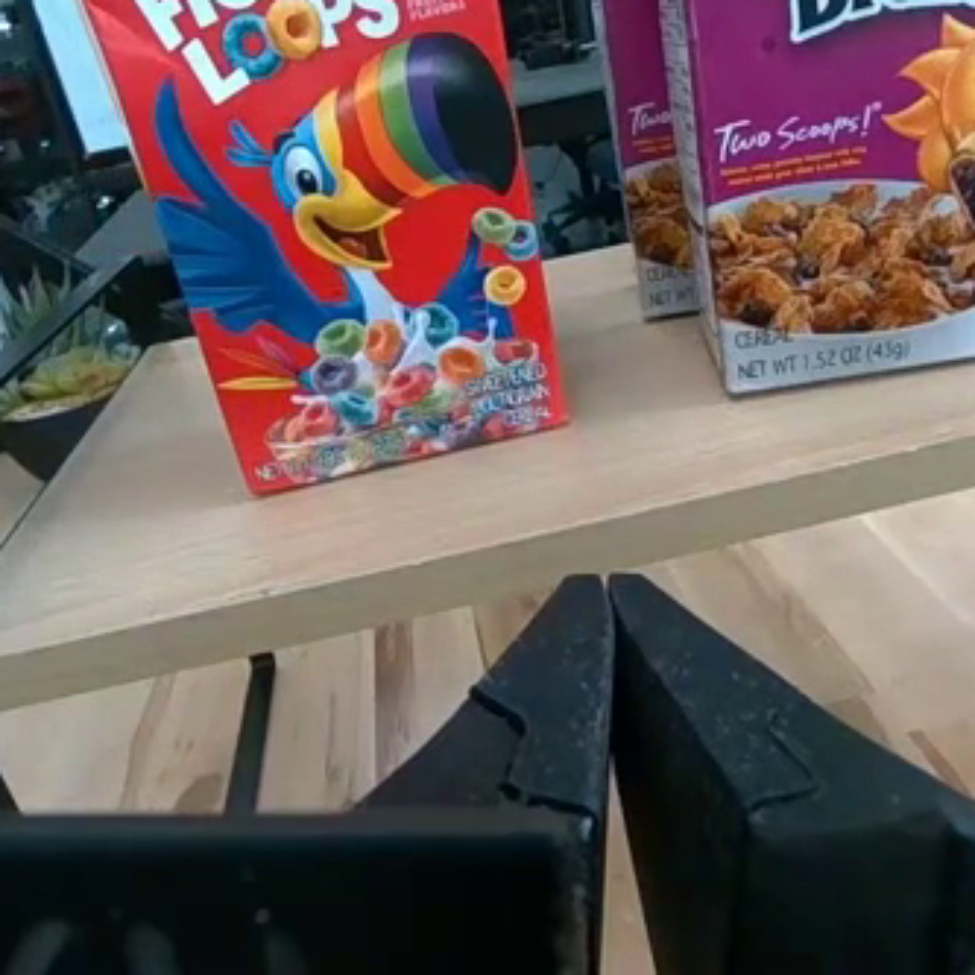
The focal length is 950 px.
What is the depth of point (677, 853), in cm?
7.4
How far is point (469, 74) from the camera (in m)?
0.18
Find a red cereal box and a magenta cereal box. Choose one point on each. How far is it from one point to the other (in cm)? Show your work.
Red cereal box: pixel (303, 48), depth ≈ 17.6 cm
Magenta cereal box: pixel (868, 36), depth ≈ 17.9 cm
Offset in the image plane ≈ 10.7 cm
Depth offset = 17.9 − 17.6 = 0.3 cm
Total distance = √(offset in the image plane² + depth offset²) = √(10.7² + 0.3²) = 10.7 cm
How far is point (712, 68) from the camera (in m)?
0.18
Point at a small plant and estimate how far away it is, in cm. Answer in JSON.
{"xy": [86, 361], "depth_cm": 62.7}
